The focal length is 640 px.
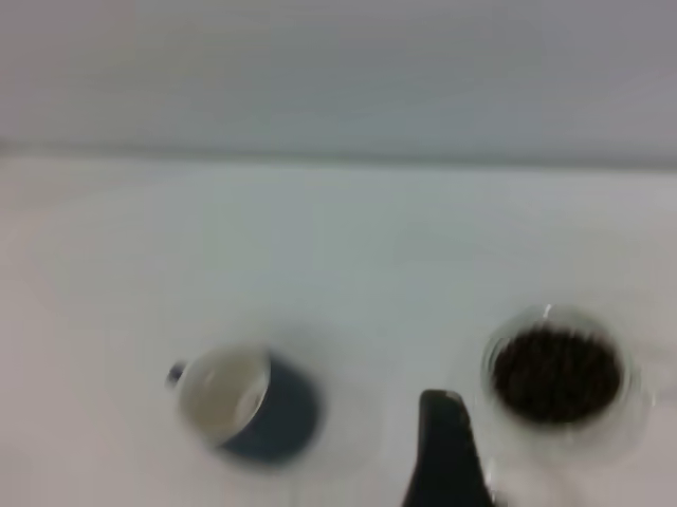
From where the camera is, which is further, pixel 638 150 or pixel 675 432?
pixel 638 150

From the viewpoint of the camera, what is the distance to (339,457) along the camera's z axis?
0.51 m

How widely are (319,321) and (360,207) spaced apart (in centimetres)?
12.1

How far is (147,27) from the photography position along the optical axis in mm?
602

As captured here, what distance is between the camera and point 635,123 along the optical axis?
0.50 metres

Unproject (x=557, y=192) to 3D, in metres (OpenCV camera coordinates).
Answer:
(0.187, -0.056, 0.539)

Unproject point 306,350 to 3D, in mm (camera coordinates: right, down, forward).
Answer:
(-23, 80, 567)

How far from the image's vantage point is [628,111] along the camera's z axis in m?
0.49

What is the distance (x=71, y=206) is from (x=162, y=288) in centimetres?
22.4

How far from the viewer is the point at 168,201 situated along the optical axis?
0.74 m

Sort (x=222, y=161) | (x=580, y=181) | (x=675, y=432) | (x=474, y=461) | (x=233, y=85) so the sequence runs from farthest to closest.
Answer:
(x=222, y=161) > (x=233, y=85) > (x=580, y=181) > (x=675, y=432) > (x=474, y=461)

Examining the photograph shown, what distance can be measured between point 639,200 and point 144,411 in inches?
18.41

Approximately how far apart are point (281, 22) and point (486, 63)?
170 mm

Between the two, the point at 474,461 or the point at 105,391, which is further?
the point at 105,391

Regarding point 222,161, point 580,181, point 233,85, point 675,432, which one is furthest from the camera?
point 222,161

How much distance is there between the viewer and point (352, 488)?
19.41 inches

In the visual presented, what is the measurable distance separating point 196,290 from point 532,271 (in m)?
0.33

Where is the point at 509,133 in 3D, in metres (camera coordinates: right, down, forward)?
(0.153, -0.110, 0.561)

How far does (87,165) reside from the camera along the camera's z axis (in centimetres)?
84.2

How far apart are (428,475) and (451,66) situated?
467 millimetres

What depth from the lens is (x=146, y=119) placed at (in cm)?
75.5

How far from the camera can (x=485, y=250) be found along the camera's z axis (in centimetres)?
54.2

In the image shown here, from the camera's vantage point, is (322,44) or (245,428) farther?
(322,44)
